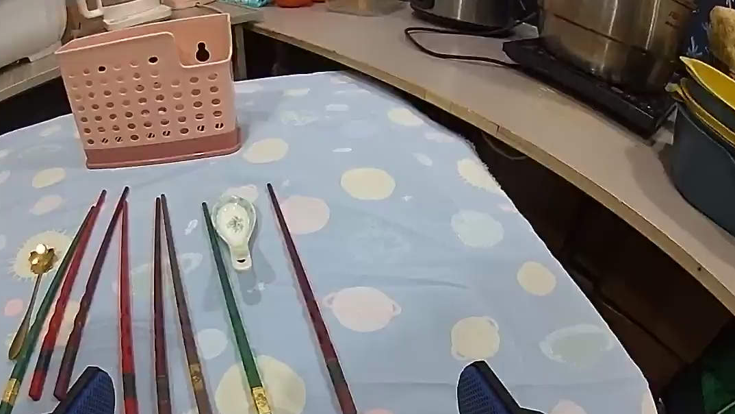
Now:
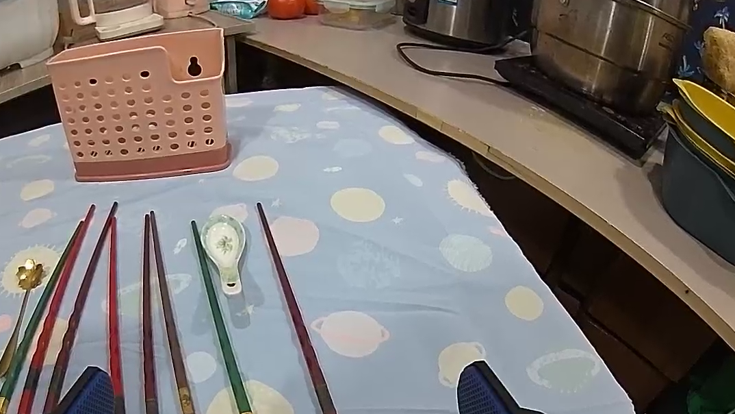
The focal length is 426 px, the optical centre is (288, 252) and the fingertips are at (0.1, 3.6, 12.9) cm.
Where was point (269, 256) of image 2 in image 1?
[279, 235]
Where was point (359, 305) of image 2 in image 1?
[370, 280]
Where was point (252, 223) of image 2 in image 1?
[263, 202]
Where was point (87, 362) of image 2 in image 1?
[97, 344]
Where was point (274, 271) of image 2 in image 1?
[285, 249]
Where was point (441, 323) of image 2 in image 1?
[452, 297]
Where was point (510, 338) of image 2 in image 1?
[522, 312]
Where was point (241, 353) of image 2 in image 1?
[252, 329]
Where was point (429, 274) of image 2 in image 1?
[439, 250]
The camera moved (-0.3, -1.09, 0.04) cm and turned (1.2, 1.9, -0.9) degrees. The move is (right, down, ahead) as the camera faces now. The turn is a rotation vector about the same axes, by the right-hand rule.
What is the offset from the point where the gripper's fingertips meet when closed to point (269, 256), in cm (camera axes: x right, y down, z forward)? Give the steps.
Same point in image 1: (279, 235)
Lens distortion: too large to triangulate
Estimated depth ≈ 35.4 cm
Right of the camera = (x − centre x) × depth / focal length = (269 − 288) × 35.4 / 426 = -1.6 cm
Down from the camera = (y − centre y) × depth / focal length = (256 − 252) × 35.4 / 426 = 0.3 cm
From the fingertips = (right, down, depth) − fingertips = (-1.6, 0.3, 35.4) − (0.1, 3.6, 12.9) = (-1.7, -3.3, 22.5) cm
Between the fingers? no
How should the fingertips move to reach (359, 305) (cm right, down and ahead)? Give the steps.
Same point in image 1: (370, 280)
Lens distortion: small
With the camera's turn undone = (370, 280) rotated by (-1.2, -1.9, 0.9) degrees = (355, 290)
Parallax in y = 290 − 305 = -15 px
Pixels from centre = 290 − 252 = 38 px
Depth = (focal length × move down − pixels from centre × move ahead) / parallax = (426 × (-1.09) − 38 × 0.04) / (-15) = (-464.34 − 1.52) / (-15) = -465.86 / (-15) = 31.1 cm
Right of the camera = (x − centre x) × depth / focal length = (359 − 288) × 31.1 / 426 = 5.2 cm
Down from the camera = (y − centre y) × depth / focal length = (305 − 252) × 31.1 / 426 = 3.9 cm
From the fingertips = (right, down, depth) − fingertips = (5.2, 3.9, 31.1) − (0.1, 3.6, 12.9) = (5.1, 0.3, 18.2) cm
Between the fingers? no
